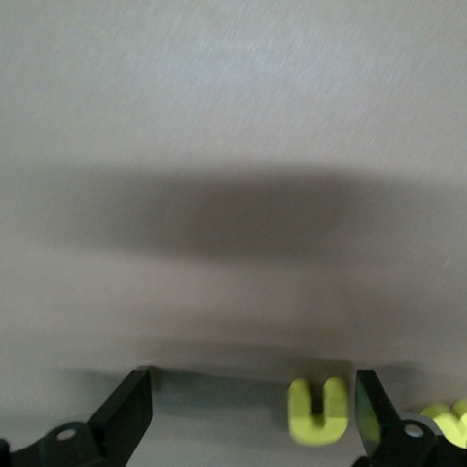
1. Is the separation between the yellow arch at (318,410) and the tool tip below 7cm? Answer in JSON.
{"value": true}
